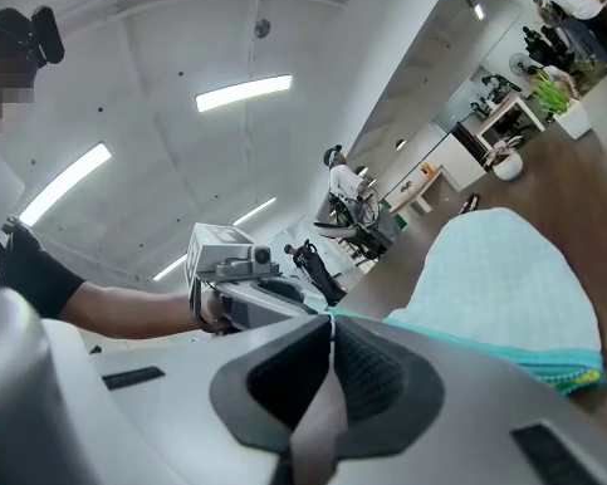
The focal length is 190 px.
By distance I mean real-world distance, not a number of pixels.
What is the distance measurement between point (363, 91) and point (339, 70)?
0.58 m

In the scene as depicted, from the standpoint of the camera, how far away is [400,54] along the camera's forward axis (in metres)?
1.57

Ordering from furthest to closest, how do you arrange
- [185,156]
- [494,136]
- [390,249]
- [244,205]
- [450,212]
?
1. [244,205]
2. [185,156]
3. [494,136]
4. [390,249]
5. [450,212]

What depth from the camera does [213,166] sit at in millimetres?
3551

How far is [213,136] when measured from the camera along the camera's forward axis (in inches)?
116.23

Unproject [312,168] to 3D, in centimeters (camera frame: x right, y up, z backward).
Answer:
(19.6, 187.6, -462.3)

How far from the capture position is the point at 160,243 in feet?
14.02

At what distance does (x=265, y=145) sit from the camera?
3.93 meters

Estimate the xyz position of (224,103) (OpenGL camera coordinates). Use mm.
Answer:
(-926, 1492, -1741)

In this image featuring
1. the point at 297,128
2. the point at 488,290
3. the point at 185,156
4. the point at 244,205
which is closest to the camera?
the point at 488,290

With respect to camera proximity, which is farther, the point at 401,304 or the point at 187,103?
the point at 187,103

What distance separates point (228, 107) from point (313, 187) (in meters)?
3.06

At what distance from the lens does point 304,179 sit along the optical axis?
5179 mm

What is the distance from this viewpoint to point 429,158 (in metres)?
2.23

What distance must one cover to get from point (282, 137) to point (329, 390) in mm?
4609

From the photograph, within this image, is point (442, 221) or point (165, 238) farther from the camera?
point (165, 238)

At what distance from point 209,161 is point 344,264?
15.712 ft

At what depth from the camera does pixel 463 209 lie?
337 mm

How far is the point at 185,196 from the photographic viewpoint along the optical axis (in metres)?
3.72

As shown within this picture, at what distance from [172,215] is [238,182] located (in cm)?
167.7

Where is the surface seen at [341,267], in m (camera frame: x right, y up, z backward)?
(1.236, -0.827, -6.198)

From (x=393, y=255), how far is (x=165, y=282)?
6.23 m

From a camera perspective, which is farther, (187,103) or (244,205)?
(244,205)
